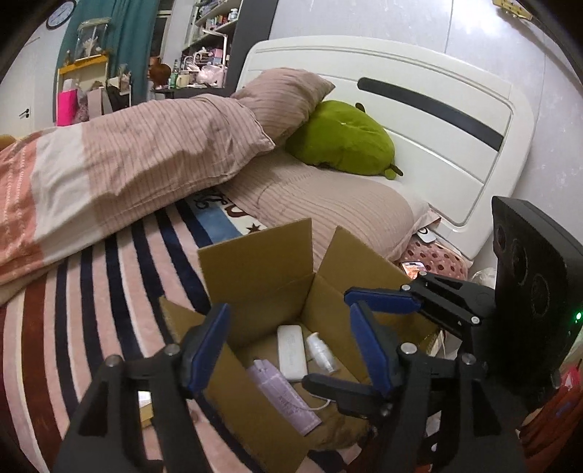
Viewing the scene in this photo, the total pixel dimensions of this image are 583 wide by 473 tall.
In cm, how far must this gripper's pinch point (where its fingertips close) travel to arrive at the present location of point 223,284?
9.3

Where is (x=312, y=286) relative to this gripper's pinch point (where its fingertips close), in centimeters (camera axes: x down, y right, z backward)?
(1.7, 2.9, -15.2)

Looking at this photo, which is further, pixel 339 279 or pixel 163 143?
pixel 163 143

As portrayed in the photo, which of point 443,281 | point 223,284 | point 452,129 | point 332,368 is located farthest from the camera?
point 452,129

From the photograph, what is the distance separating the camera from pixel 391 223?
0.44 meters

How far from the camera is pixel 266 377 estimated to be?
0.23 meters

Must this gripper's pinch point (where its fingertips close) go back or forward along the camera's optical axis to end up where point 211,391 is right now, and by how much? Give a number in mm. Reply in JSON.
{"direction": "back", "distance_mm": 28}

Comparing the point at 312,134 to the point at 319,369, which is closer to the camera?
the point at 319,369

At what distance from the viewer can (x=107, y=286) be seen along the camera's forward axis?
29.8cm

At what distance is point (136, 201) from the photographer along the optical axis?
1.226 ft

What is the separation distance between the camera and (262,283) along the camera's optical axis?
0.23 m

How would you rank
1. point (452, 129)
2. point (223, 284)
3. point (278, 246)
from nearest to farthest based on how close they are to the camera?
point (223, 284) → point (278, 246) → point (452, 129)

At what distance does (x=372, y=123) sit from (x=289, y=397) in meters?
0.68

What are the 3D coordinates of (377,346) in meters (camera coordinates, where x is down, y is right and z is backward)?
(0.042, 0.037, -0.082)

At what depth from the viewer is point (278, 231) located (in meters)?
0.23

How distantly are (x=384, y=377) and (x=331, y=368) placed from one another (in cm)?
22.4

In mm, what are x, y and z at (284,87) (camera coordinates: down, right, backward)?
(-407, -15, -466)

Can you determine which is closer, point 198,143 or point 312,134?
point 198,143

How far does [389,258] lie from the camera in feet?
1.37

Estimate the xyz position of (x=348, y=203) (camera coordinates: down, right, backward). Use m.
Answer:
(-0.088, 0.120, -0.449)

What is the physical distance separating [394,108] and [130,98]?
2525mm

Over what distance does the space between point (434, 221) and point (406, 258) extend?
0.643 feet

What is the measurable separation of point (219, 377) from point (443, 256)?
59.0cm

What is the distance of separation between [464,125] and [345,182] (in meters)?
0.42

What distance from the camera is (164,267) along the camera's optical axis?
364 mm

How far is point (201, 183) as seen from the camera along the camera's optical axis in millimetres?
464

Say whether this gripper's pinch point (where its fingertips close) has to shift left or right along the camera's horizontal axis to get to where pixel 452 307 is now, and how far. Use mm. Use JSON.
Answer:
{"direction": "right", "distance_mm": 113}
